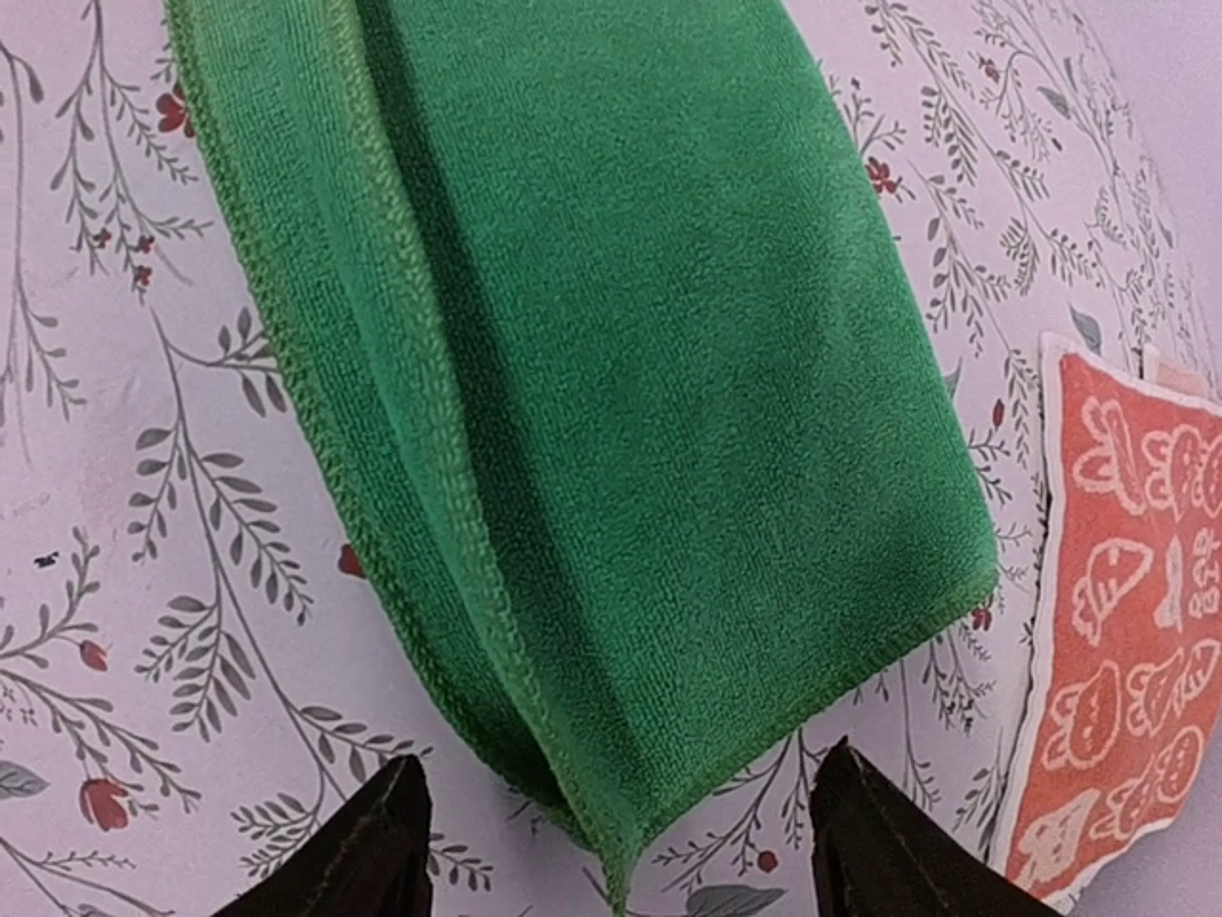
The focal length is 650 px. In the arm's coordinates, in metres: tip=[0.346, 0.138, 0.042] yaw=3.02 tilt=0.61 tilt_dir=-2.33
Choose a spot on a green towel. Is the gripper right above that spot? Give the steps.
Green towel: at (583, 295)
Going straight down, the gripper lands at: (572, 735)
Offset right in the picture ≈ 0.007 m
Offset up in the picture ≈ 0.085 m
Picture right, in the arm's axes = (cos(yaw), sin(yaw)) = (cos(3.02), sin(3.02)) = (-0.993, 0.121)
Picture up, in the arm's axes = (-sin(yaw), cos(yaw)) = (-0.121, -0.993)
Move = offset right × picture right + offset up × picture up = 0.007 × (-0.993, 0.121) + 0.085 × (-0.121, -0.993) = (-0.017, -0.084) m
New position = tip + move = (0.346, 0.138) + (-0.017, -0.084) = (0.329, 0.054) m
Length of the move = √((-0.017)² + (-0.084)²) = 0.086 m
Lined up (within 0.02 m)? 0.086 ≥ 0.02, so no
